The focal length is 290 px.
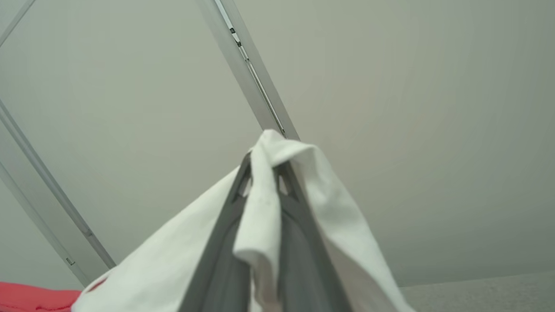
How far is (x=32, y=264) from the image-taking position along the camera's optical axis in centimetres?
103.1

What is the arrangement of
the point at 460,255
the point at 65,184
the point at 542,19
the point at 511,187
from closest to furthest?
the point at 542,19
the point at 511,187
the point at 460,255
the point at 65,184

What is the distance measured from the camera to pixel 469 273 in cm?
72.2

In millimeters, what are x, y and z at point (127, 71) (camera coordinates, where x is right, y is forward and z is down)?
(-433, 788, -243)

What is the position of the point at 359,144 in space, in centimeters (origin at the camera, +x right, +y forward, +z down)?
(18.6, 67.9, -2.7)

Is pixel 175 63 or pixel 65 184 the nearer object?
pixel 175 63

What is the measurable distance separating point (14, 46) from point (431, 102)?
128.2cm

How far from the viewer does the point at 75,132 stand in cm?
96.2

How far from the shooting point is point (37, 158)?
1.09 metres

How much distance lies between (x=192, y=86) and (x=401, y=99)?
0.51 m

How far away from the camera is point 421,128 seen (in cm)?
62.2

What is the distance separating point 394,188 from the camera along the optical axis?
696 mm

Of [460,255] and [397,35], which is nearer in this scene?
[397,35]

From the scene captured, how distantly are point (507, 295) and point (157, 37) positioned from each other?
0.86 m

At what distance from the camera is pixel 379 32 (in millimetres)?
571

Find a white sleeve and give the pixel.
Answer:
(162, 277)

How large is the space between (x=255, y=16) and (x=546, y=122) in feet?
1.98

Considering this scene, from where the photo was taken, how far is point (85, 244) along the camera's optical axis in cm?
118.1
